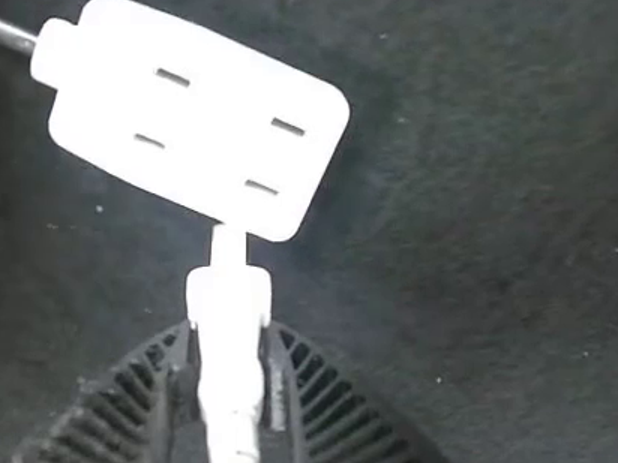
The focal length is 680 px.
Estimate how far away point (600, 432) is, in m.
0.17
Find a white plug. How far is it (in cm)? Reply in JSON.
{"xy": [165, 104], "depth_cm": 12.1}
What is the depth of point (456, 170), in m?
0.14
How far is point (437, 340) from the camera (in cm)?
15.9
